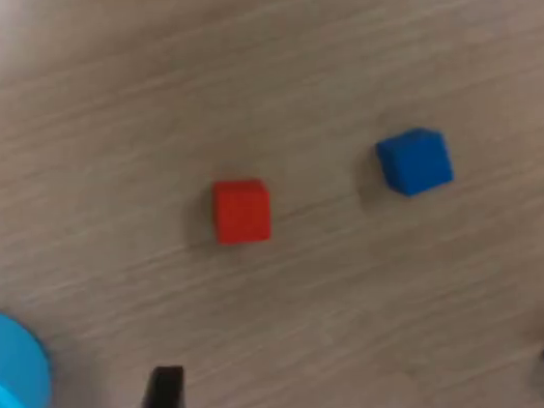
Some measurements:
Of the two sideways gaps around the blue cube at pixel (414,161), is the gap to the left border the smaller one?
Answer: no
To drag the blue cube at pixel (414,161) away from the red cube at pixel (241,211), should I pull it leftward in the picture?
Answer: no
